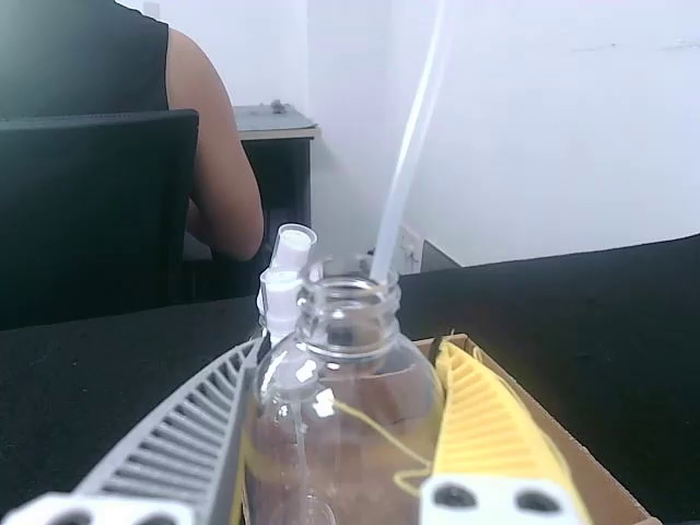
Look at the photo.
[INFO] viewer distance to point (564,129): 0.79 m.
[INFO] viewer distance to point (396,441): 0.10 m.
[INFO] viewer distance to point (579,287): 0.50 m.
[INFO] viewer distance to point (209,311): 0.45 m.
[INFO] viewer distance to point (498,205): 1.03 m.
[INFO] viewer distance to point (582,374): 0.37 m.
